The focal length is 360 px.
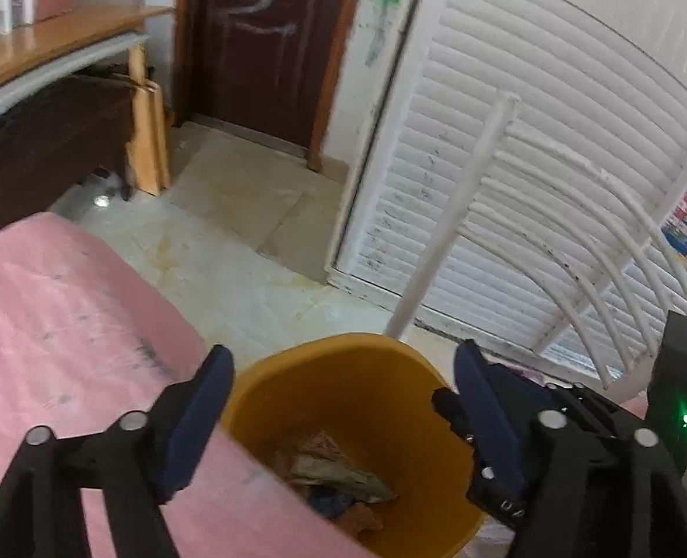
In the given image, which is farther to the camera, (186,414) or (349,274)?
(349,274)

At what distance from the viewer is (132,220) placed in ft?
3.905

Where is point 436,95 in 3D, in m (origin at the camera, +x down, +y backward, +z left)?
(-0.390, -0.675, -0.201)

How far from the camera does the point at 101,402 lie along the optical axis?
135 mm

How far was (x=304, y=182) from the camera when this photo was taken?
1566mm

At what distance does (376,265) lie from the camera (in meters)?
1.061

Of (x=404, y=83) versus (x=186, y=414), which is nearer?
(x=186, y=414)

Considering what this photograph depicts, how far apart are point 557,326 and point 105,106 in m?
1.595

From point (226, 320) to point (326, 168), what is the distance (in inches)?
35.84

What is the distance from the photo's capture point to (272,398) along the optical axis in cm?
31.8

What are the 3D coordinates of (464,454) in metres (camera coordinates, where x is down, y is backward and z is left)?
(0.174, -0.308, -0.118)

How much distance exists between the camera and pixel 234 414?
0.832ft

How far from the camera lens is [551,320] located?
971mm

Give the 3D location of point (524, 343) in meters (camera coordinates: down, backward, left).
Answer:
(0.223, -1.075, -0.603)

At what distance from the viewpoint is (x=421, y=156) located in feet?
2.579

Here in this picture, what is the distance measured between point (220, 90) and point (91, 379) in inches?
71.25

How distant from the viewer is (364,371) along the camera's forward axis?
0.354 metres

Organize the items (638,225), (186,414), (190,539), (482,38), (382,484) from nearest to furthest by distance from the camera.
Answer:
1. (186,414)
2. (190,539)
3. (382,484)
4. (482,38)
5. (638,225)

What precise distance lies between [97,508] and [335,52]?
149.6 cm

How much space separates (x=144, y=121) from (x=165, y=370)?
1.240 metres

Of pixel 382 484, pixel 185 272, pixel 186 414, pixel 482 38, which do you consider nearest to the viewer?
pixel 186 414

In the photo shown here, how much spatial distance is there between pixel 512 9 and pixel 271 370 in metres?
0.738
